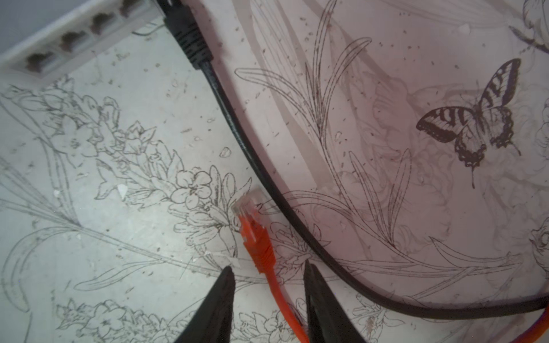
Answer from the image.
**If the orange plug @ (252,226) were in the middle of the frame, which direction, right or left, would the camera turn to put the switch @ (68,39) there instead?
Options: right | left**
left

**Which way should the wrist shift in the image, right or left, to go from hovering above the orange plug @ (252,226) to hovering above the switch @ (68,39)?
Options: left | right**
left

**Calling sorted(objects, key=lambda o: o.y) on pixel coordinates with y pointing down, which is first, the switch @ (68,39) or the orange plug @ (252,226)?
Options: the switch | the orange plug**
the switch

